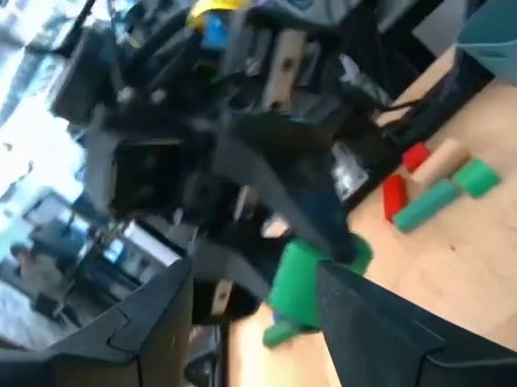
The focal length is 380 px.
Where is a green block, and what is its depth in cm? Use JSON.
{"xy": [443, 192], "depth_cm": 40.1}
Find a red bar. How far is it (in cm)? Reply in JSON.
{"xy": [393, 185], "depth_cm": 48.1}
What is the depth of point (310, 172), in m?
0.175
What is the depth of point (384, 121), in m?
0.622
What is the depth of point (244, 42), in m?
0.164
